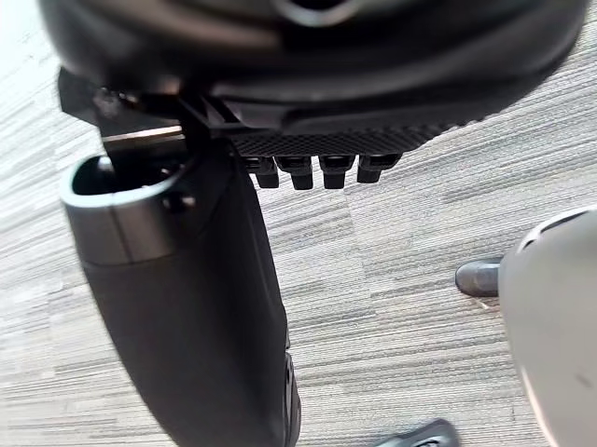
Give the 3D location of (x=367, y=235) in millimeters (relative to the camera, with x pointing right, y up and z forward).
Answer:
(133, -15, 583)

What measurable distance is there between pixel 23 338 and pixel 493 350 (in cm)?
127.2

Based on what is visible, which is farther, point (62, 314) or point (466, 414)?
point (62, 314)

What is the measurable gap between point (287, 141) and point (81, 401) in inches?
42.05

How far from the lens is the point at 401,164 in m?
0.57

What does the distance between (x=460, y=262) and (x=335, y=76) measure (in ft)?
1.88

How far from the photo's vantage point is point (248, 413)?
6.0 cm

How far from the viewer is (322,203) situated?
0.62 m

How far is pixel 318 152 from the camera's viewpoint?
79 millimetres

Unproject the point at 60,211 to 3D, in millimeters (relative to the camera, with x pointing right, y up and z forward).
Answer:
(-738, 49, 846)

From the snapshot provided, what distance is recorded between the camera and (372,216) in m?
0.58

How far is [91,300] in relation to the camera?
0.79 meters

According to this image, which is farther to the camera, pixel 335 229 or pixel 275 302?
pixel 335 229

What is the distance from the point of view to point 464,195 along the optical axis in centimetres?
53.4

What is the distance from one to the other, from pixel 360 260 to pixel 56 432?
3.331ft

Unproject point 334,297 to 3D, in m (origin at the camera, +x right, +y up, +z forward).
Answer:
(0.065, -0.148, 0.595)

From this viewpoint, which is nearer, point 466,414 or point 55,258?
point 466,414

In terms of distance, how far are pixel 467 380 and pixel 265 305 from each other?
2.002 feet

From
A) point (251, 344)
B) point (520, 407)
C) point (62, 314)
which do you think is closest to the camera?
point (251, 344)

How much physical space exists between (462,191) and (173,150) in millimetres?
586

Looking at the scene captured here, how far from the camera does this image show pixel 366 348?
57.0cm

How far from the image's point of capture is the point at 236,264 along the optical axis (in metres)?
0.06

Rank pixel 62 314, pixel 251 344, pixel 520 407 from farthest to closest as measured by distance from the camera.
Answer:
pixel 62 314 → pixel 520 407 → pixel 251 344
